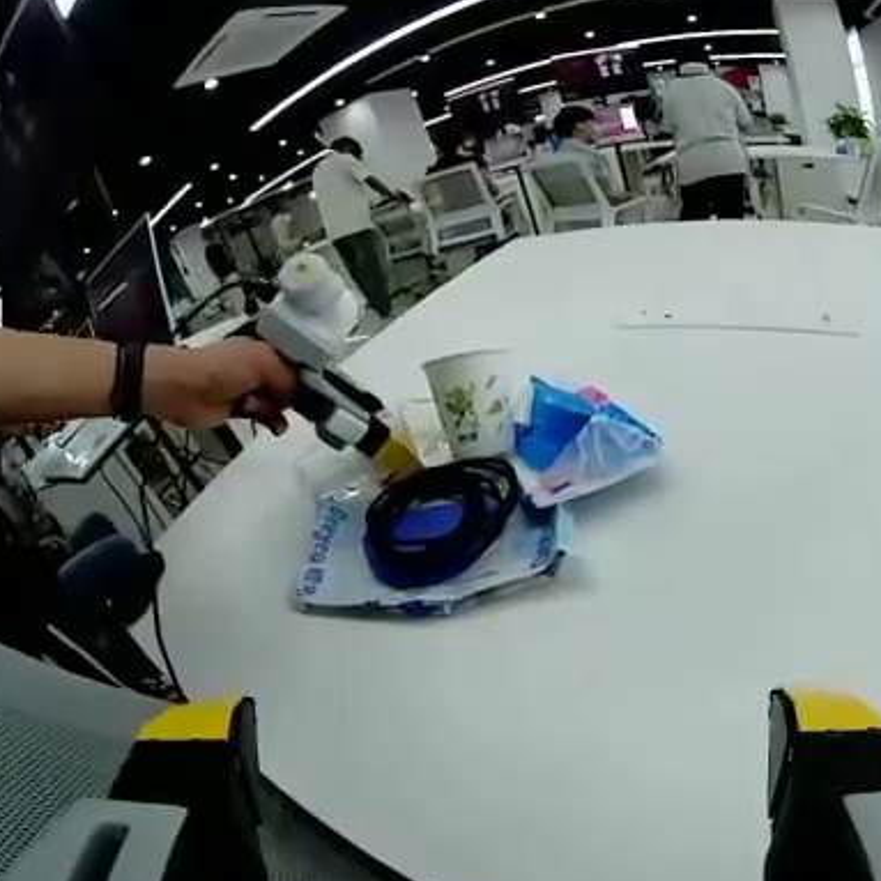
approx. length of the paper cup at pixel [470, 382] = 0.08m.
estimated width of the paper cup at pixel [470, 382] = 0.06m.
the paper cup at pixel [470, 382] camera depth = 0.35m.
